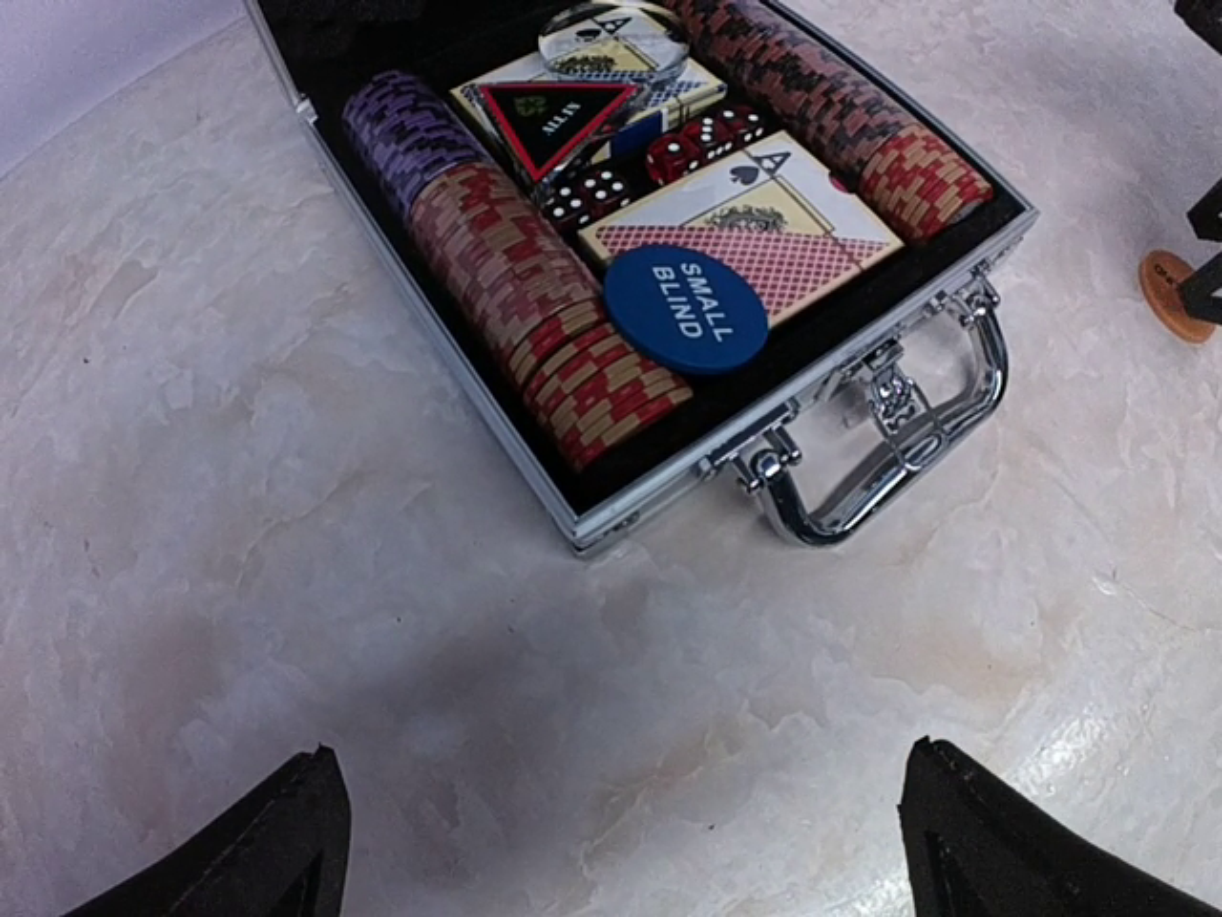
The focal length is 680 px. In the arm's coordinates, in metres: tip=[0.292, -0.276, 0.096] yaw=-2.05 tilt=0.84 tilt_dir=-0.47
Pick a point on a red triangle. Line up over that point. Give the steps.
Red triangle: at (617, 94)
Going straight down, the gripper lands at: (623, 759)
Error right in the picture ≈ 0.003 m
Error up in the picture ≈ 0.217 m
Picture right, in the arm's axes = (cos(yaw), sin(yaw)) = (cos(-2.05), sin(-2.05)) = (-0.461, -0.887)
Picture up, in the arm's axes = (-sin(yaw), cos(yaw)) = (0.887, -0.461)
Move = error right × picture right + error up × picture up = 0.003 × (-0.461, -0.887) + 0.217 × (0.887, -0.461) = (0.191, -0.103) m
Goal = tip + move = (0.292, -0.276) + (0.191, -0.103) = (0.483, -0.379) m
Distance to move = √(0.191² + (-0.103)²) = 0.217 m
Lined up already (within 0.02 m)? 0.217 ≥ 0.02, so no
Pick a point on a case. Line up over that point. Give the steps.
Case: at (842, 344)
Going straight down, the gripper lands at: (623, 759)
Error right in the picture ≈ 0.065 m
Error up in the picture ≈ 0.111 m
Picture right, in the arm's axes = (cos(yaw), sin(yaw)) = (cos(-2.05), sin(-2.05)) = (-0.461, -0.887)
Picture up, in the arm's axes = (-sin(yaw), cos(yaw)) = (0.887, -0.461)
Move = error right × picture right + error up × picture up = 0.065 × (-0.461, -0.887) + 0.111 × (0.887, -0.461) = (0.068, -0.109) m
Goal = tip + move = (0.292, -0.276) + (0.068, -0.109) = (0.360, -0.385) m
Distance to move = √(0.068² + (-0.109)²) = 0.128 m
Lined up already (within 0.02 m)? 0.128 ≥ 0.02, so no
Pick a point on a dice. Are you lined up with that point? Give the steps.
Dice: at (673, 157)
Going straight down, the gripper lands at: (623, 759)
Error right in the picture ≈ 0.023 m
Error up in the picture ≈ 0.198 m
Picture right, in the arm's axes = (cos(yaw), sin(yaw)) = (cos(-2.05), sin(-2.05)) = (-0.461, -0.887)
Picture up, in the arm's axes = (-sin(yaw), cos(yaw)) = (0.887, -0.461)
Move = error right × picture right + error up × picture up = 0.023 × (-0.461, -0.887) + 0.198 × (0.887, -0.461) = (0.165, -0.112) m
Goal = tip + move = (0.292, -0.276) + (0.165, -0.112) = (0.457, -0.388) m
Distance to move = √(0.165² + (-0.112)²) = 0.199 m
Lined up (within 0.02 m)? 0.199 ≥ 0.02, so no
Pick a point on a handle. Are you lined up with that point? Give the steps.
Handle: at (919, 430)
Going straight down, the gripper lands at: (623, 759)
Error right in the picture ≈ 0.093 m
Error up in the picture ≈ 0.090 m
Picture right, in the arm's axes = (cos(yaw), sin(yaw)) = (cos(-2.05), sin(-2.05)) = (-0.461, -0.887)
Picture up, in the arm's axes = (-sin(yaw), cos(yaw)) = (0.887, -0.461)
Move = error right × picture right + error up × picture up = 0.093 × (-0.461, -0.887) + 0.090 × (0.887, -0.461) = (0.037, -0.124) m
Goal = tip + move = (0.292, -0.276) + (0.037, -0.124) = (0.329, -0.400) m
Distance to move = √(0.037² + (-0.124)²) = 0.129 m
Lined up (within 0.02 m)? 0.129 ≥ 0.02, so no
